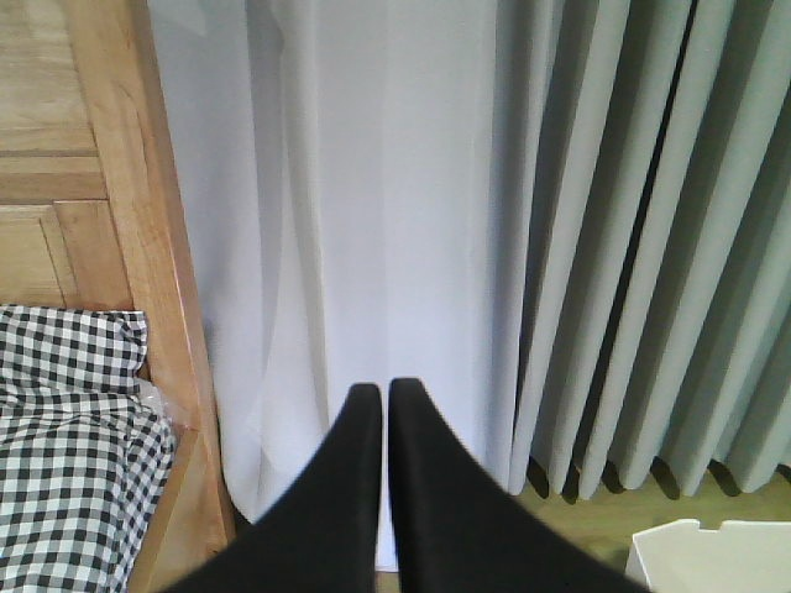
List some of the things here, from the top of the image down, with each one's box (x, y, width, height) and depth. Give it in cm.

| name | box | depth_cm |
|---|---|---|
| wooden bed frame | [0, 0, 234, 592] | 71.8 |
| white sheer curtain | [150, 0, 641, 520] | 94.6 |
| black checkered bedding | [0, 305, 174, 287] | 62.9 |

